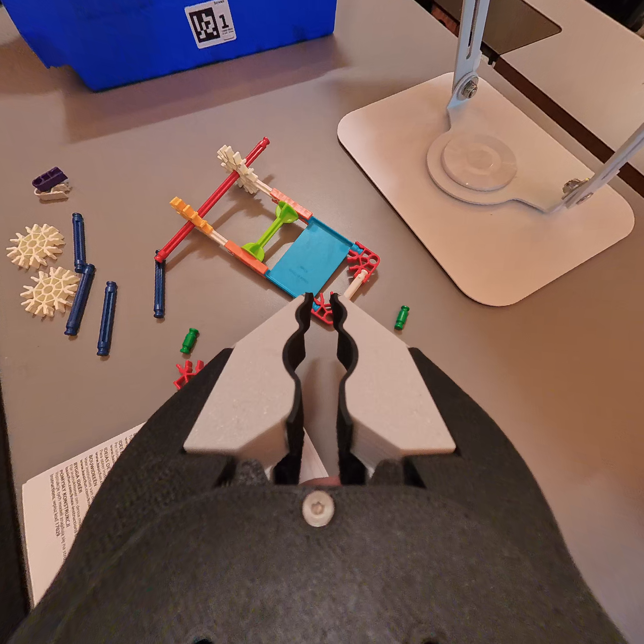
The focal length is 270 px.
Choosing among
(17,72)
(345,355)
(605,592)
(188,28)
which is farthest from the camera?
(17,72)

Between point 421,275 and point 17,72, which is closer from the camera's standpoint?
point 421,275

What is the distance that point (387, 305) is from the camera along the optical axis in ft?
0.648

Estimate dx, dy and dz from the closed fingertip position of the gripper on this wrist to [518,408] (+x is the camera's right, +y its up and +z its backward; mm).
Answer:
(125, -70, -21)

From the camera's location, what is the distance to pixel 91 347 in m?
0.188

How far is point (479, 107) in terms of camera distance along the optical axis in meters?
0.257

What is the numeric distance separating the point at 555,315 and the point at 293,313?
0.644 ft

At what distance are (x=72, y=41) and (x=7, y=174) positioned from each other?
0.418 ft

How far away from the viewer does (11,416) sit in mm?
173

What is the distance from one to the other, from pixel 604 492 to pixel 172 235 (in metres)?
0.336

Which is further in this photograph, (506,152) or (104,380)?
(506,152)

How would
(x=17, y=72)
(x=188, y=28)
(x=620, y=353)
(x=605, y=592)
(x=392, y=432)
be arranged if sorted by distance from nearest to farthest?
1. (x=392, y=432)
2. (x=605, y=592)
3. (x=620, y=353)
4. (x=188, y=28)
5. (x=17, y=72)

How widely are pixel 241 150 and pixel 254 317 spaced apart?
166 mm

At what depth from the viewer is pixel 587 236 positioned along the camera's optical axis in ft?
0.694

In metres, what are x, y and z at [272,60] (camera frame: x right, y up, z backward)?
(-0.053, 0.281, -0.290)

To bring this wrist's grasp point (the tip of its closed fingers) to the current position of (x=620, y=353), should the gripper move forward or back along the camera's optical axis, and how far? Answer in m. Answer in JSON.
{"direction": "forward", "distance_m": 0.032}

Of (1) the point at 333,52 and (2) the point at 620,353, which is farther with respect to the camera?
(1) the point at 333,52

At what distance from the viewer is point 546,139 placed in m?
0.244

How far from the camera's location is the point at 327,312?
0.621ft

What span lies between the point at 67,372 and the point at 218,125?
0.245 metres

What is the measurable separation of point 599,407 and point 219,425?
0.757ft

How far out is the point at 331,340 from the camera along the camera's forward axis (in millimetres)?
189

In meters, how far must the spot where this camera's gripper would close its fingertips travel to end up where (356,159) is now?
0.160

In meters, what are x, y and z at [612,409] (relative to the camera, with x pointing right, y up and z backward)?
(0.186, -0.056, -0.172)

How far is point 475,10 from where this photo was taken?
0.635ft

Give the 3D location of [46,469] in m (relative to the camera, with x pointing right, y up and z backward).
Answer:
(-0.166, -0.088, -0.162)

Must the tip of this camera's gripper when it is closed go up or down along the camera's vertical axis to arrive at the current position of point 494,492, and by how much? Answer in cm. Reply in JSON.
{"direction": "down", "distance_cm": 5.0}
